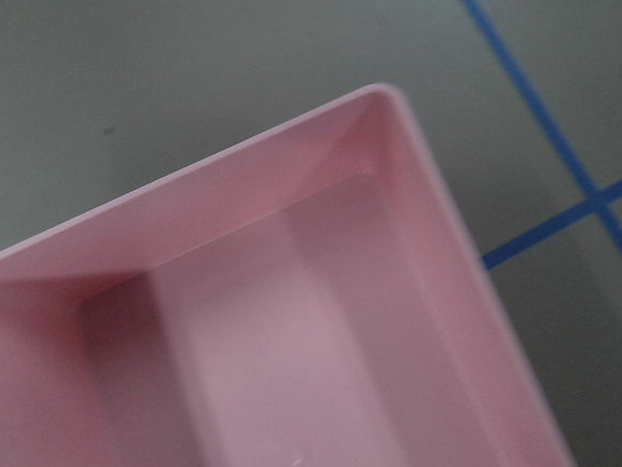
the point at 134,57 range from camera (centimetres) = 38.5
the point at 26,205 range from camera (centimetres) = 36.9
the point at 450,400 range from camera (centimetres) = 31.7
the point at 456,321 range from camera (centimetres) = 30.8
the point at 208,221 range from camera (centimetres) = 32.0
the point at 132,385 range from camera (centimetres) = 33.6
